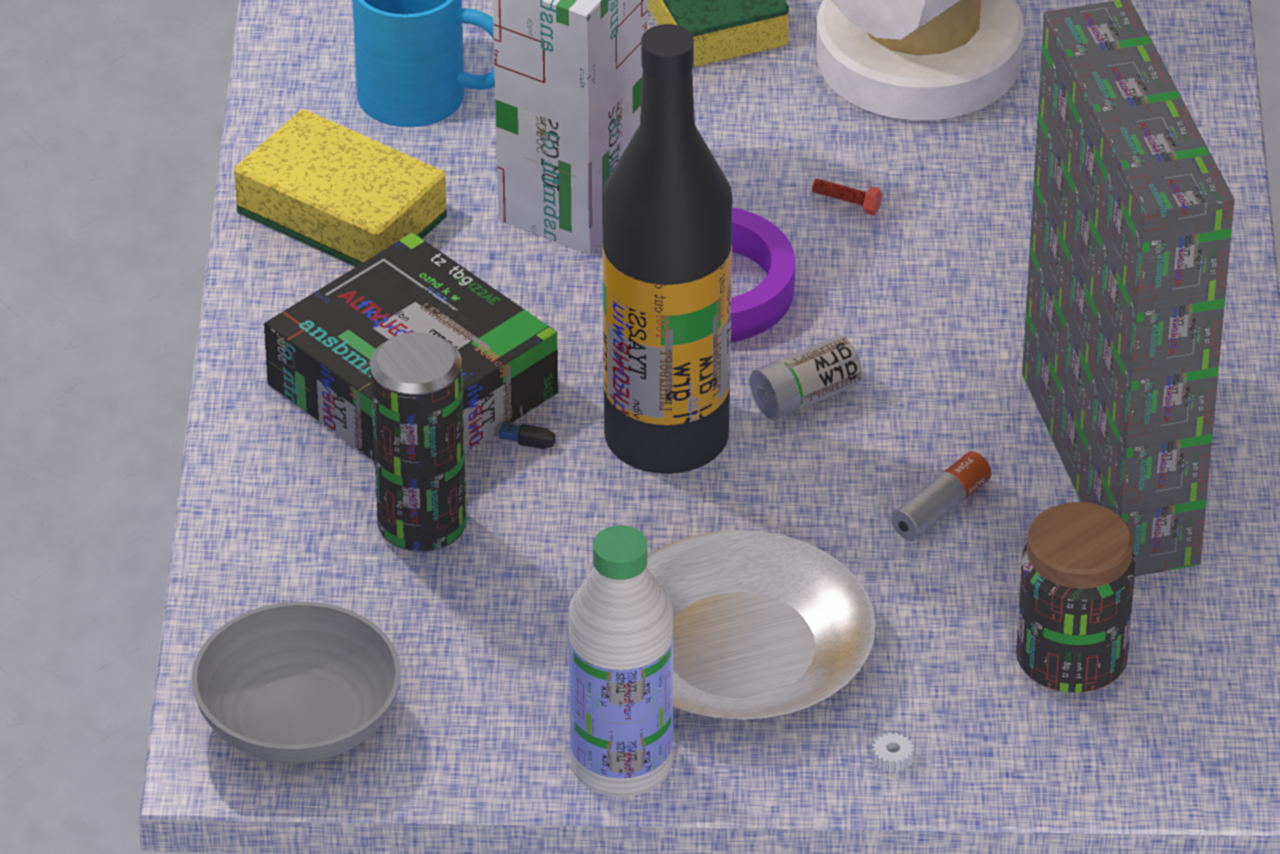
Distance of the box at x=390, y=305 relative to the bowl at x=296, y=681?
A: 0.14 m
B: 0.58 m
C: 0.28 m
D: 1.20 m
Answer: C
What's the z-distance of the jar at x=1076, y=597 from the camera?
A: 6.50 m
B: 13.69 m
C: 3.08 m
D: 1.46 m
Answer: C
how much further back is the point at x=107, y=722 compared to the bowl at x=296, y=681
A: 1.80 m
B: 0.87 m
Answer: B
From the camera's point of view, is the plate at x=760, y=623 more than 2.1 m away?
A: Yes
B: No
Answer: A
